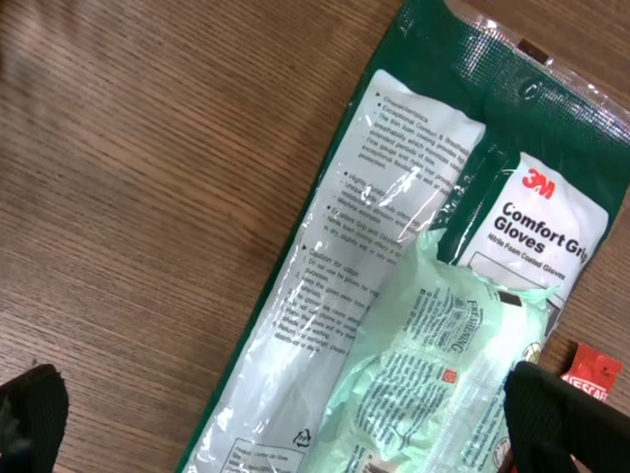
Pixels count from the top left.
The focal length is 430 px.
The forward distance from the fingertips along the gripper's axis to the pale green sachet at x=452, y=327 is 1.9in.
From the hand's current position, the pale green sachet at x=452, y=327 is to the right.
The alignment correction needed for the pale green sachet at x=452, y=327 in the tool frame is 2.3in right and 0.9in down.
